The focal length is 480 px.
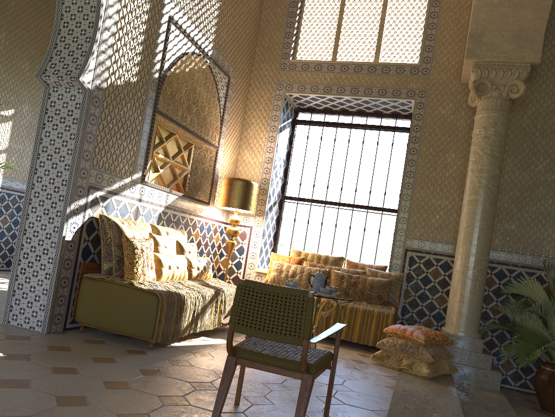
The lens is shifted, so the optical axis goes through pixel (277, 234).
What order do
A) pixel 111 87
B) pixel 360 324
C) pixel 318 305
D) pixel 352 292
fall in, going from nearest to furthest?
1. pixel 111 87
2. pixel 318 305
3. pixel 360 324
4. pixel 352 292

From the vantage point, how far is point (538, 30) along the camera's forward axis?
8171 mm

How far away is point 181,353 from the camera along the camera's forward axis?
19.9ft

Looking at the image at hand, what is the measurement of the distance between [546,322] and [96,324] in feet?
23.0

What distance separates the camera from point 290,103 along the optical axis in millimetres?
11161

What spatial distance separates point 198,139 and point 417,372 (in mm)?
5602

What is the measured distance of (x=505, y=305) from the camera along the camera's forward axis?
835 centimetres

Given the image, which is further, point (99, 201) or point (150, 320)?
point (99, 201)

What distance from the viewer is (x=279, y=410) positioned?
4486 mm

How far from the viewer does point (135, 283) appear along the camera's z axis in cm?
616

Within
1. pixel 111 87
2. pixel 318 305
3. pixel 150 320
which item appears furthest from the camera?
pixel 318 305

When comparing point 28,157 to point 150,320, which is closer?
point 150,320

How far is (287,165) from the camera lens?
1149 cm

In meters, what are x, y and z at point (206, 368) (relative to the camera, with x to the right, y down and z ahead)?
(-0.82, 1.54, 5.54)

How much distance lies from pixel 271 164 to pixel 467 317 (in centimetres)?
507

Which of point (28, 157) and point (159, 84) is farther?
point (28, 157)

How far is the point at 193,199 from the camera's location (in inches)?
357

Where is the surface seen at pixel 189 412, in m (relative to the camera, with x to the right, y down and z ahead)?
(-0.74, 1.50, 4.05)

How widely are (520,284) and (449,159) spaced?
9.41 ft

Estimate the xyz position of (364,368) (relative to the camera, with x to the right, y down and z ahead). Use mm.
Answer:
(1260, 1923, 6950)

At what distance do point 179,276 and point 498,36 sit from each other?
682cm

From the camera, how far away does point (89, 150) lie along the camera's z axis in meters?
6.25

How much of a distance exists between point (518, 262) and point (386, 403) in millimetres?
5147
